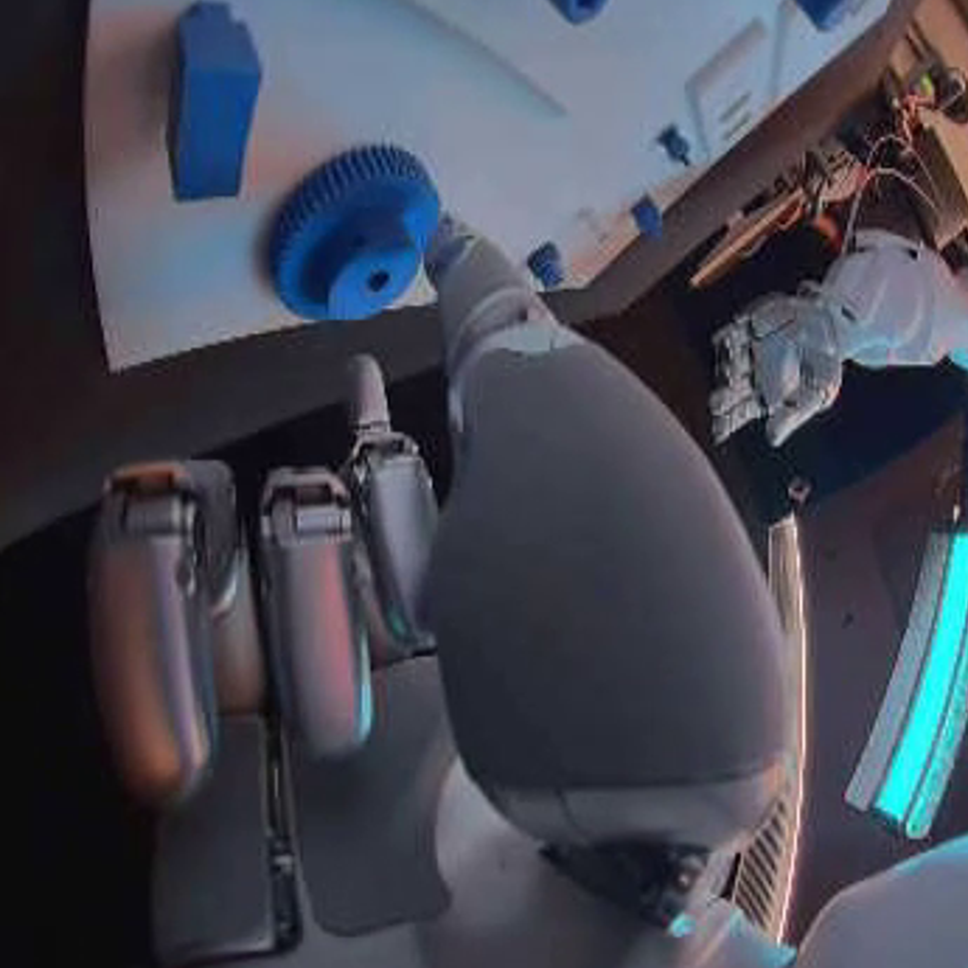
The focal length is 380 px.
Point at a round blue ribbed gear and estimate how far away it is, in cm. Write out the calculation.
Pixel: (349, 237)
Edge pixels: (308, 319), (395, 146)
Span in pixels = √((395 - 308)² + (319 - 146)²) = 194 px
Actual span ≈ 5.7 cm
Depth = focal length × actual span / span in pixels = 380 × 5.7 / 194 = 11.2 cm
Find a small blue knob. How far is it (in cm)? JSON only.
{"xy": [545, 262], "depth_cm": 23.4}
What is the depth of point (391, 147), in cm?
10.4
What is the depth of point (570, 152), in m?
0.158
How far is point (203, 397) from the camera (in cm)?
15.6
